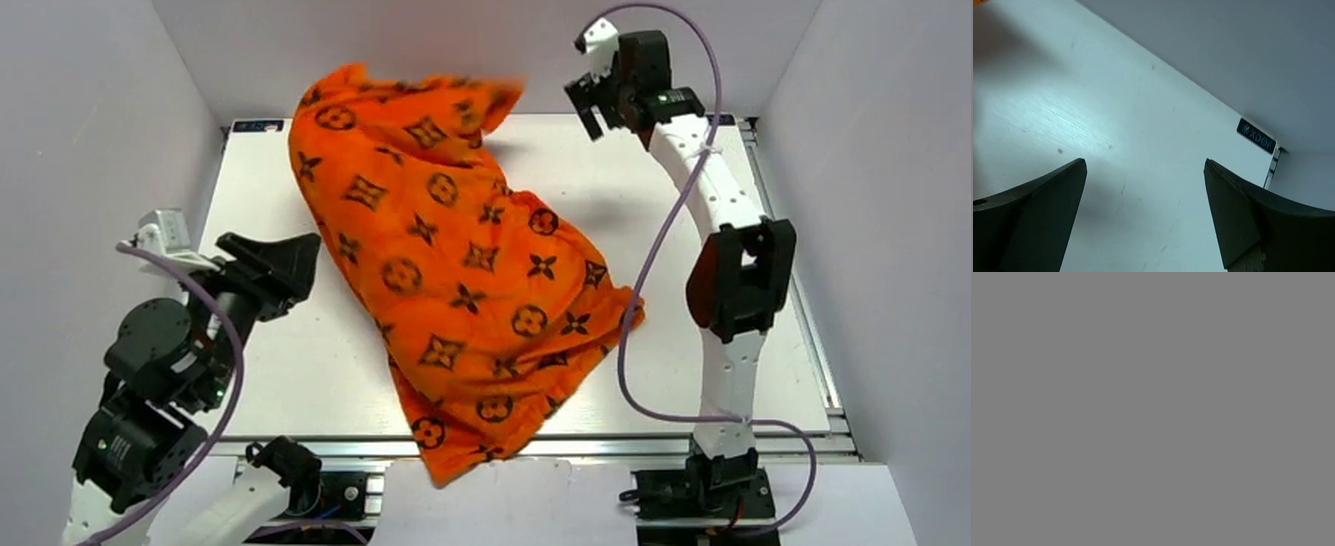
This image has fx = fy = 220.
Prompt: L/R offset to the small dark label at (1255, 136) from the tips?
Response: For the fingers to line up with the small dark label at (1255, 136), the hand should shift 8.8 inches right.

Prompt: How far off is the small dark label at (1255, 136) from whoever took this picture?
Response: Relative to the camera, the small dark label at (1255, 136) sits at a depth of 18.6 inches.

